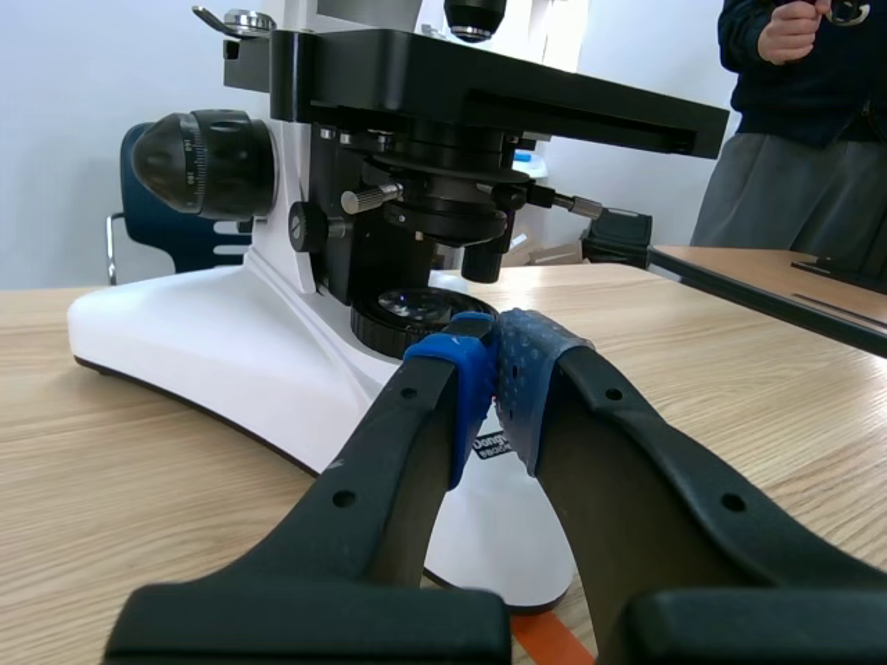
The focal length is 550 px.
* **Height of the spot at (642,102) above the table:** 17.4 cm
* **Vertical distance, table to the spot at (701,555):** 11.9 cm
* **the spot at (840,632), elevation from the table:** 13.0 cm
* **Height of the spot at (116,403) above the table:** 0.0 cm
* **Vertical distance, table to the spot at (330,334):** 7.1 cm
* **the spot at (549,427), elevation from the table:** 10.9 cm
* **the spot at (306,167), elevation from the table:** 13.0 cm
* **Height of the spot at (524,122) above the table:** 16.3 cm
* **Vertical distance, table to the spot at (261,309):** 6.3 cm
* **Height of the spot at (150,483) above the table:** 0.0 cm
